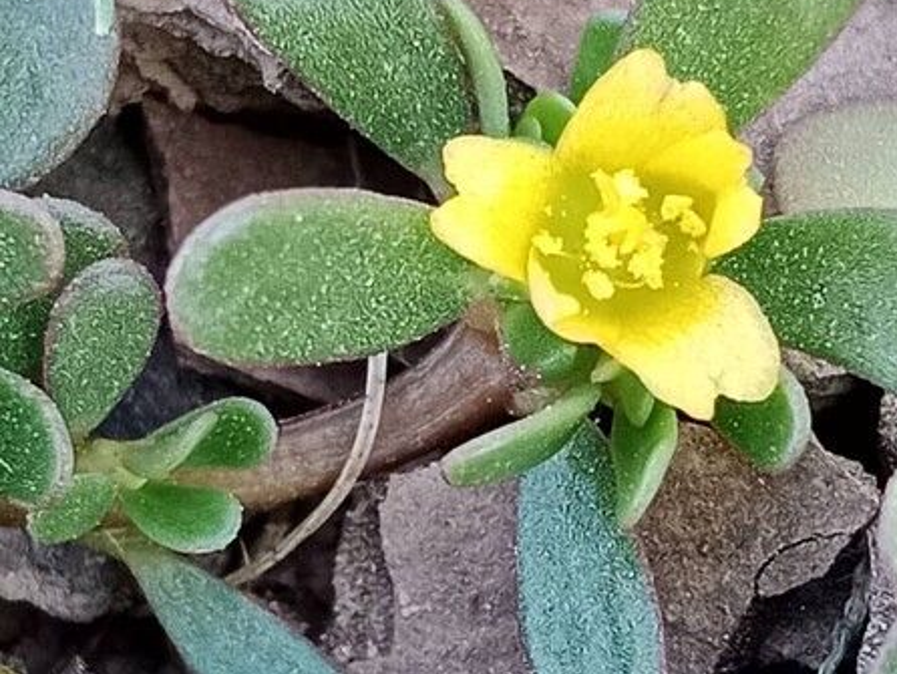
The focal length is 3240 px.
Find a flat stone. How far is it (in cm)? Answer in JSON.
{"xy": [477, 602], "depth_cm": 15.4}
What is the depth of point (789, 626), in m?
0.154
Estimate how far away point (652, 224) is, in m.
0.134
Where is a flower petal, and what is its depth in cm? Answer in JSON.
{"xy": [700, 347], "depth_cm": 13.2}
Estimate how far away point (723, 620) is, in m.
0.151
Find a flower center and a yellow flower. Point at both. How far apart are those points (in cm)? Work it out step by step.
Flower center: pixel (620, 238), depth ≈ 13.3 cm
Yellow flower: pixel (626, 234), depth ≈ 13.3 cm
Offset in the image plane ≈ 0.0 cm
Depth offset = 13.3 − 13.3 = 0.0 cm
Straight-line distance = √(offset in the image plane² + depth offset²) = √(0.0² + 0.0²) = 0.0 cm
